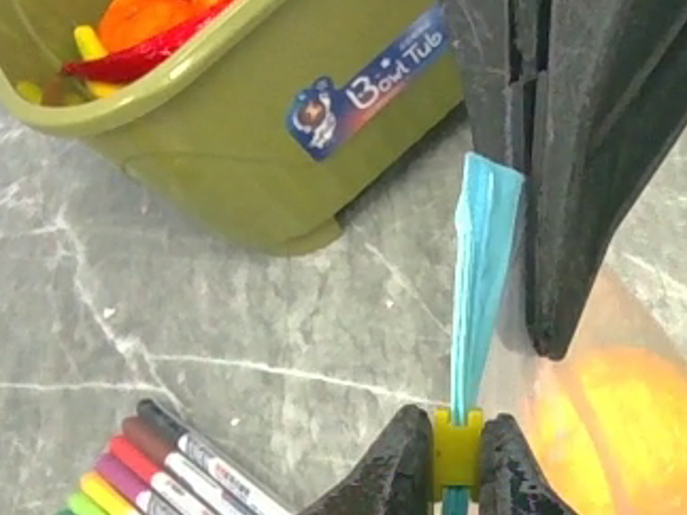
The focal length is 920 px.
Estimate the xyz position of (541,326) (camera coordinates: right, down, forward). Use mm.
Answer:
(35, 12, 157)

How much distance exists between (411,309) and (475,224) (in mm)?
350

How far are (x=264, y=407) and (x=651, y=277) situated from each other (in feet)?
0.727

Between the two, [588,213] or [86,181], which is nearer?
[588,213]

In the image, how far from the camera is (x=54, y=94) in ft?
1.747

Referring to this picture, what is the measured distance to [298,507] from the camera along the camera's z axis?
47.3 cm

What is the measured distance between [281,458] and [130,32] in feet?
0.959

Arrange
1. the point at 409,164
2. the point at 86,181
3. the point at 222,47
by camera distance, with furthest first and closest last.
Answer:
the point at 86,181, the point at 409,164, the point at 222,47

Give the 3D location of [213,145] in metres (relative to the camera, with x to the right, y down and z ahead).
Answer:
(-0.059, -0.052, 0.460)

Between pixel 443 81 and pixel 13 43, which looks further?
pixel 13 43

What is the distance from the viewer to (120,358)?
1.935 feet

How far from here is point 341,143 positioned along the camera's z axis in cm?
49.3

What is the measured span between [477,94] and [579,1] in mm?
22

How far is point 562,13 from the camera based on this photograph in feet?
0.464

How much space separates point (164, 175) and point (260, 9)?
0.348 feet

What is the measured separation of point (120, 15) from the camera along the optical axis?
63.0cm

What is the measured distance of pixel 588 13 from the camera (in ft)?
0.457

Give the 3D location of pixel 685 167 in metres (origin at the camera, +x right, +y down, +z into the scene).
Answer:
(0.177, -0.047, 0.456)

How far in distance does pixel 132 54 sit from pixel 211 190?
5.27 inches

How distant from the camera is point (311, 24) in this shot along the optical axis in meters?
0.437

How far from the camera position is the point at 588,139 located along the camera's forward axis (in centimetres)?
14.8

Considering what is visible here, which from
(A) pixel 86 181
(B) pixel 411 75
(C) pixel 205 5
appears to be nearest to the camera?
(B) pixel 411 75

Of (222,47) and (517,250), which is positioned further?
(222,47)
